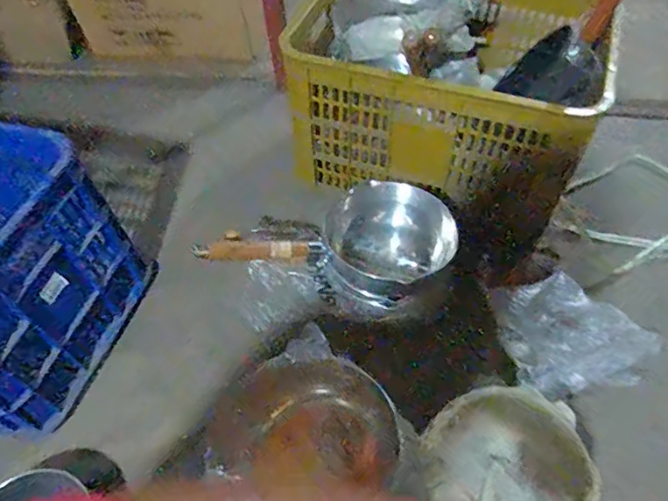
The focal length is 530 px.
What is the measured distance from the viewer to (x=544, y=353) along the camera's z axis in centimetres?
86.1

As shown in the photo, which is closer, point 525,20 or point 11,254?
point 11,254

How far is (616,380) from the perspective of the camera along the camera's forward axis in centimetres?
85.0

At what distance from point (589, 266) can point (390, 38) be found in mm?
554

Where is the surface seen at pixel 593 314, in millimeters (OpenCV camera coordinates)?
(434, 107, 891)

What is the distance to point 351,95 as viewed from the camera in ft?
2.922

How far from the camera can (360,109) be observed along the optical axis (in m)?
0.905

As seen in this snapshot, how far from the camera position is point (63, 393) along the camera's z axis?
0.852 metres

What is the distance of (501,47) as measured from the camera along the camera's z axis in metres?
1.081

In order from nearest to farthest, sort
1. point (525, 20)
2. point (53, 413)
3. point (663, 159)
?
point (53, 413)
point (525, 20)
point (663, 159)

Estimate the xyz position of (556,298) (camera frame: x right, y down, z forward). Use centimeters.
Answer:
(37.3, 8.0, 89.3)

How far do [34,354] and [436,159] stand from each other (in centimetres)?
71.5

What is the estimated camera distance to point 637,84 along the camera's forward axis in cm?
121.7

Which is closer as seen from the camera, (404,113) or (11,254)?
(11,254)

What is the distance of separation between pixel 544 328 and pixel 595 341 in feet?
0.286

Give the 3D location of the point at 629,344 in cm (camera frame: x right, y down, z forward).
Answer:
(48.4, 15.4, 87.3)

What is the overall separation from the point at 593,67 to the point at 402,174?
350 millimetres

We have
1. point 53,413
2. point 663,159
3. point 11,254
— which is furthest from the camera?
point 663,159

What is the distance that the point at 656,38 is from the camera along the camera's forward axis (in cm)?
116.1

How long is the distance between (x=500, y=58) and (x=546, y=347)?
597 millimetres

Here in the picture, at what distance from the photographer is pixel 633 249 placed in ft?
3.296

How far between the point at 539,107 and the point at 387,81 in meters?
0.241

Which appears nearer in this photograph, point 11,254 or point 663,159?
point 11,254
